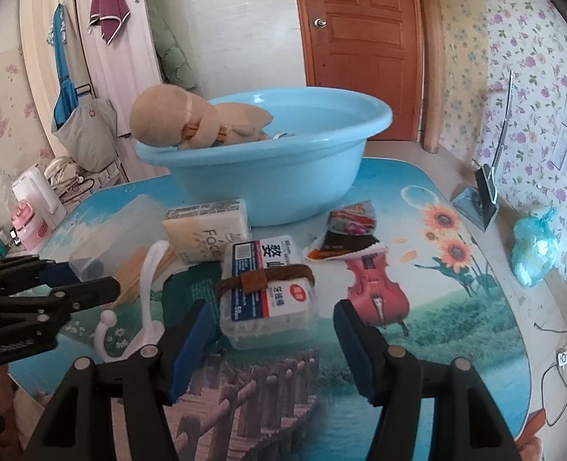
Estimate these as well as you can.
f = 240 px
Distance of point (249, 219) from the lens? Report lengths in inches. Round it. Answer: Roughly 8 in.
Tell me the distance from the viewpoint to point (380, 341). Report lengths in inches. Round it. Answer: Point (380, 341) sits about 3 in away.
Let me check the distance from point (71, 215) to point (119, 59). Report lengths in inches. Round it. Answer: The distance is about 28 in.
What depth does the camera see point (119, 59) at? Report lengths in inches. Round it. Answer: 23 in from the camera.
